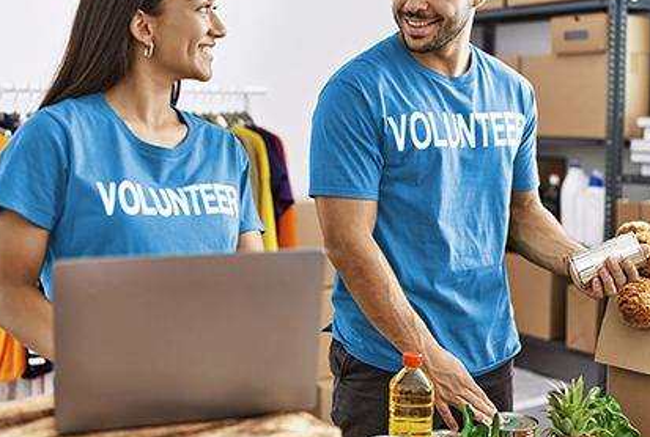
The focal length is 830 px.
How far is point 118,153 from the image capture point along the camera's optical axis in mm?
1210

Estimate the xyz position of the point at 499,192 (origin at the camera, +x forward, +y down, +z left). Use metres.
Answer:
(1.57, -0.05, -0.33)

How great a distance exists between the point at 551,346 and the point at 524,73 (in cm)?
117

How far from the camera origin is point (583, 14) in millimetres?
3358

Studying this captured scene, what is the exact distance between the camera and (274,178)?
9.64ft

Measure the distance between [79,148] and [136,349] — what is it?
0.50 metres

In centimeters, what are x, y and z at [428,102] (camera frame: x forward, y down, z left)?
(150, -21, -19)

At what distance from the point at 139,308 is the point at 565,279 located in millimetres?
2958

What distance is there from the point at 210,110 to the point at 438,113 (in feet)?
6.43

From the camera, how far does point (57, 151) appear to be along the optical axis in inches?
45.6

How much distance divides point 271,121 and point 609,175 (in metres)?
1.40

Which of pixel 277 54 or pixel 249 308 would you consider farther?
pixel 277 54

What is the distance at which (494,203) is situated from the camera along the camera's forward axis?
5.14ft

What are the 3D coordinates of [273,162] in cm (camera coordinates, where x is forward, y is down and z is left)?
(294, -20, 19)

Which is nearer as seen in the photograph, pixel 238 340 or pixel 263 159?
pixel 238 340

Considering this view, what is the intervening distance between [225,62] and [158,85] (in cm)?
212

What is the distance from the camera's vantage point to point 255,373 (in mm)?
814

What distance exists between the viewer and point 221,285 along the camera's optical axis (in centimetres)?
78

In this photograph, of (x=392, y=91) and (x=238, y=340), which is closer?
(x=238, y=340)

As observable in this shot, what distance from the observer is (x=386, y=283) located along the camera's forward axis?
4.56 feet

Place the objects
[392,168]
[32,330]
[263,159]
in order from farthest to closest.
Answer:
[263,159], [392,168], [32,330]

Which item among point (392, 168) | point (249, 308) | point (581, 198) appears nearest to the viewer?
point (249, 308)

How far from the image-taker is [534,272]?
3.52m
